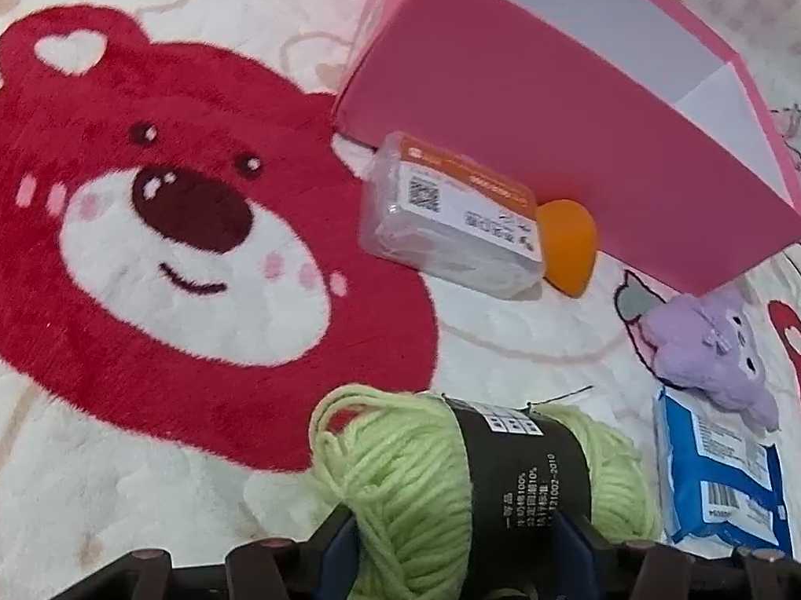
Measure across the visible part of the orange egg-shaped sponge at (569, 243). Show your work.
Actual span ~ 5.4 cm
Endpoints: (563, 199), (577, 296)
Span in the image = sqrt((577 - 563)**2 + (296 - 199)**2) = 98 px
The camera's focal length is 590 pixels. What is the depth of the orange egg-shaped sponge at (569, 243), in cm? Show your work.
Depth = focal length * actual span / span in the image = 590 * 5.4 / 98 = 32.5 cm
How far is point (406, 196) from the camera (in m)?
0.24
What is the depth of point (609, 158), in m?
0.28
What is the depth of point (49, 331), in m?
0.16
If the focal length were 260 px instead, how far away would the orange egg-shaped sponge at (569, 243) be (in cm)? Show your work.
Depth = focal length * actual span / span in the image = 260 * 5.4 / 98 = 14.3 cm
